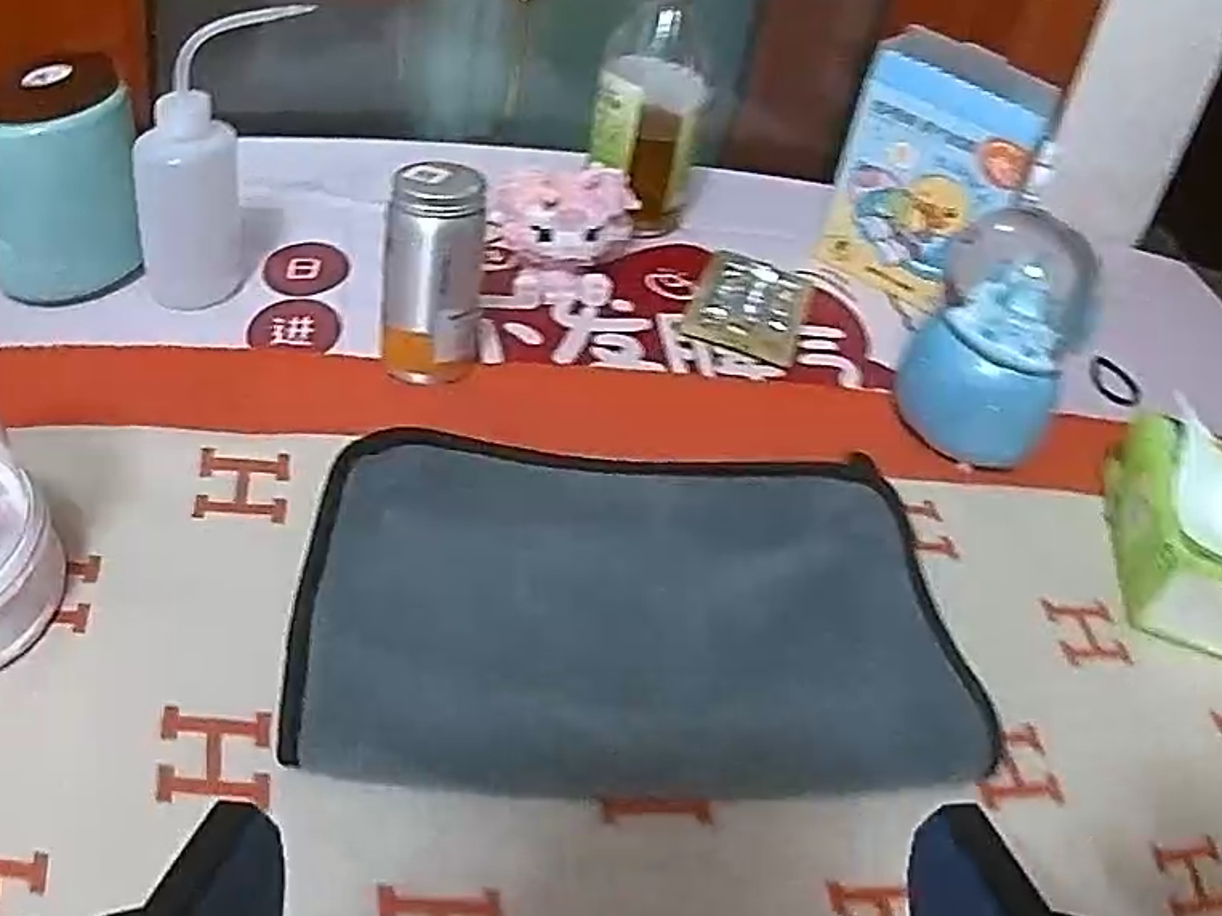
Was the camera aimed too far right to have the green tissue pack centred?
no
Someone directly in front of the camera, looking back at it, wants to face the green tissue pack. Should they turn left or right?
left
